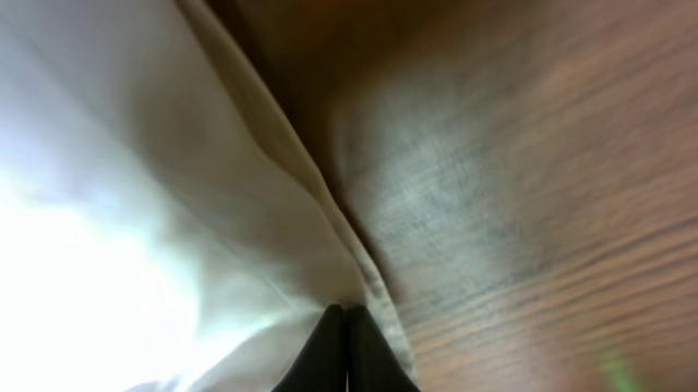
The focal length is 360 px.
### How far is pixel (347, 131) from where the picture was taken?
roughly 3.2 inches

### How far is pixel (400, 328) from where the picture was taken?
roughly 5.0 inches

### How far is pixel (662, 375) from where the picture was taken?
roughly 5.9 inches

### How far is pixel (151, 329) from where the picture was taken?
roughly 5.0 inches

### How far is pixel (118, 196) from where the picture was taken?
roughly 3.7 inches

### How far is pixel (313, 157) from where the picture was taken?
roughly 3.3 inches

